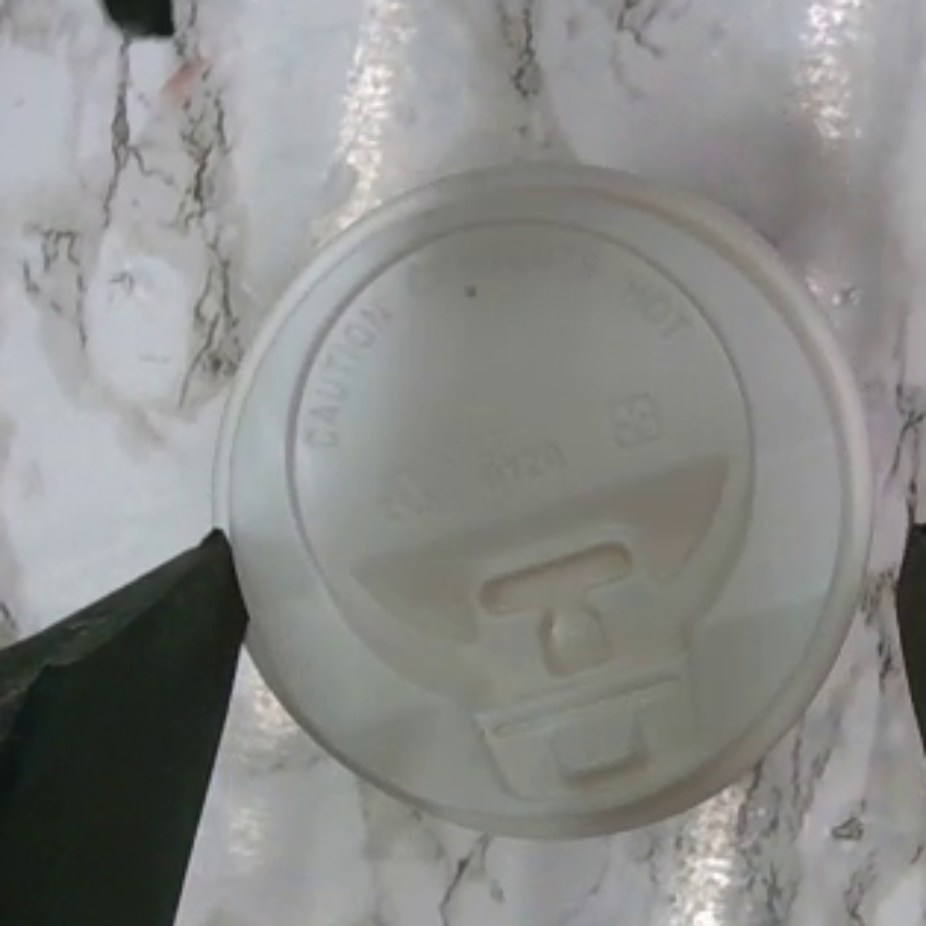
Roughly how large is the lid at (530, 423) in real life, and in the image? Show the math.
True size ≈ 8.5 cm
Edges: (476, 175), (620, 827)
Size in pixels = √((620 - 476)² + (827 - 175)²) = 668 px
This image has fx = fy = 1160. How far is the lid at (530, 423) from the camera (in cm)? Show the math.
Depth = focal length · true size / size in pixels = 1160 · 8.5 / 668 = 14.8 cm
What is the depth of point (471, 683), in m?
0.143
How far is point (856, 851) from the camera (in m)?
0.260
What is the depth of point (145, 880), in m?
0.119
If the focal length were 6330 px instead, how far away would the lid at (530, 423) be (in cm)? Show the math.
Depth = focal length · true size / size in pixels = 6330 · 8.5 / 668 = 80.5 cm
